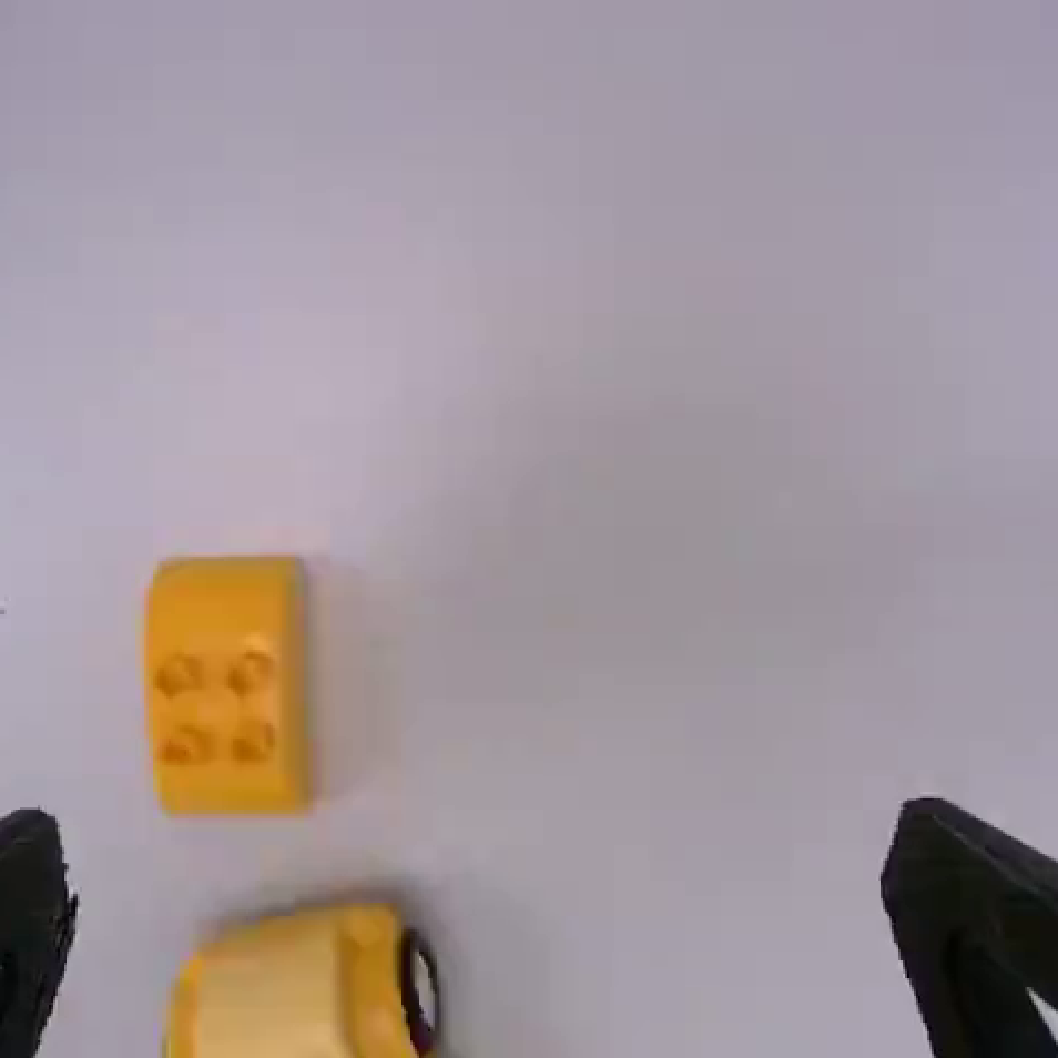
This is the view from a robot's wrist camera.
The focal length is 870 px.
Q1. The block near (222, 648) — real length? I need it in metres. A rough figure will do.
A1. Approximately 0.06 m.

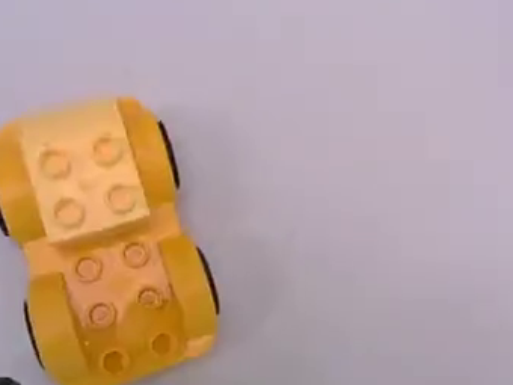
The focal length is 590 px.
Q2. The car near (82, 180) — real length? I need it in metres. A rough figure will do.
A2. Approximately 0.09 m.

